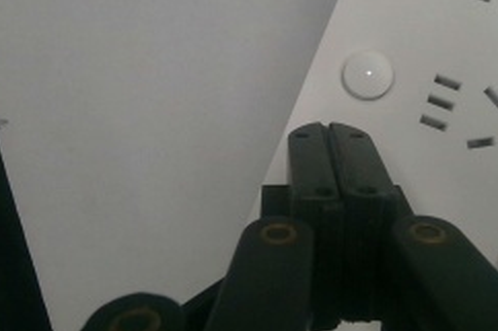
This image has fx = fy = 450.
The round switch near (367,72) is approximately 1.4 centimeters in width.
